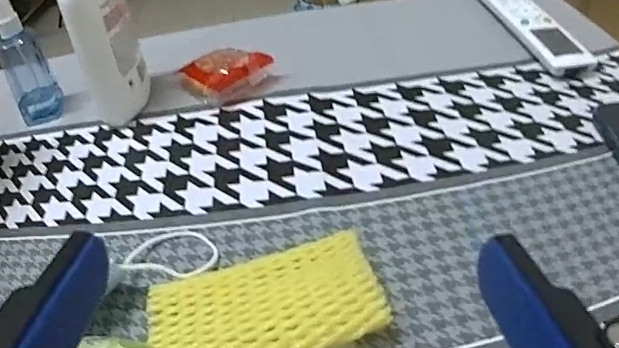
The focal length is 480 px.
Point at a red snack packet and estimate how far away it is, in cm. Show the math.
Position in the image: (225, 73)
Edges: (188, 89), (270, 55)
Size in pixels = sqrt((270 - 188)^2 + (89 - 55)^2) = 89 px
True size ≈ 7.4 cm
Distance = focal length * true size / size in pixels = 480 * 7.4 / 89 = 39.9 cm
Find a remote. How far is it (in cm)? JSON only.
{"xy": [534, 35], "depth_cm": 38.1}
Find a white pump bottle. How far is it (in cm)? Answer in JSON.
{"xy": [98, 35], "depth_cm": 33.3}
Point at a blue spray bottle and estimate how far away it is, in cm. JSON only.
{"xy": [25, 73], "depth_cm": 37.7}
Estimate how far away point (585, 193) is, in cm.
24.9
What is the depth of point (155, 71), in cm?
44.8
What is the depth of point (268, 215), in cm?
27.7
